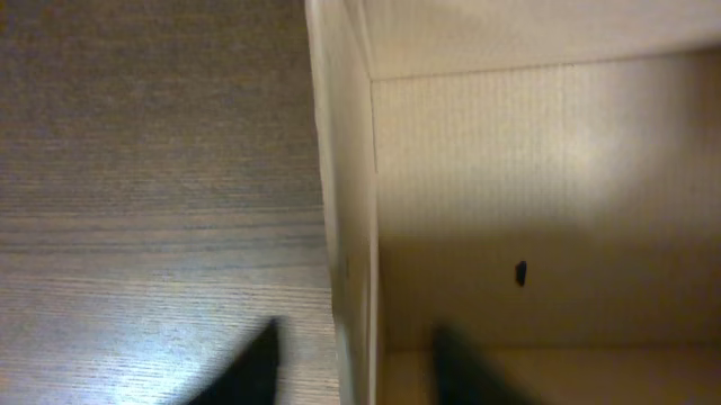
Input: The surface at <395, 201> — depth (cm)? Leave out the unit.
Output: 17.7
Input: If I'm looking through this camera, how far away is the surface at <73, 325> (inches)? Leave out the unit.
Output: 8.0
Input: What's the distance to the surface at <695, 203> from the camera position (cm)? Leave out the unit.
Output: 16.2
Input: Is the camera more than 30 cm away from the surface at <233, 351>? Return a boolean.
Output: false
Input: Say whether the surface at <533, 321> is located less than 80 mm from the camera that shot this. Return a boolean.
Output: false
